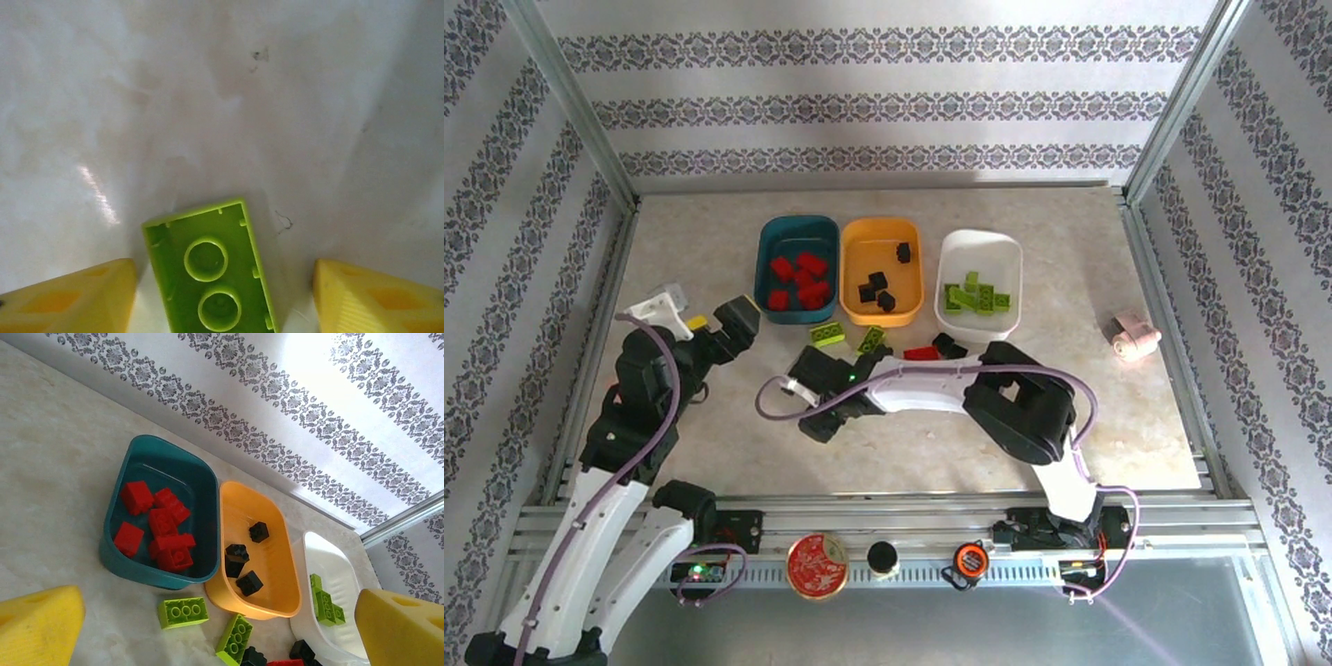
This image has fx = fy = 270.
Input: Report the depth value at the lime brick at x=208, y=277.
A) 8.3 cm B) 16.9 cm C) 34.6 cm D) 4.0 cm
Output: A
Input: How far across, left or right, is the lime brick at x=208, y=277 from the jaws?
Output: 0.5 cm to the left.
